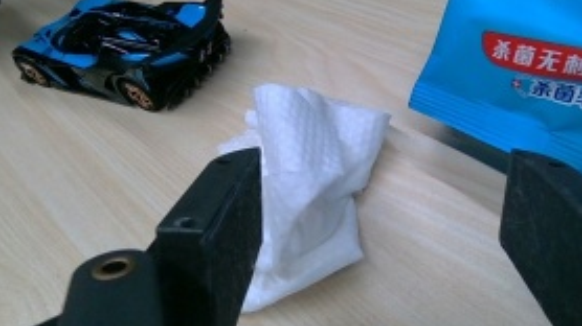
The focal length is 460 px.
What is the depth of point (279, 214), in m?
0.147
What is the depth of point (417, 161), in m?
0.187
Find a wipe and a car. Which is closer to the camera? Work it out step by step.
Wipe: at (310, 178), depth ≈ 15.3 cm
Car: at (126, 49), depth ≈ 23.7 cm
Comparison: 15.3 < 23.7
Closer: wipe
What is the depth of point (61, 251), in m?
0.189
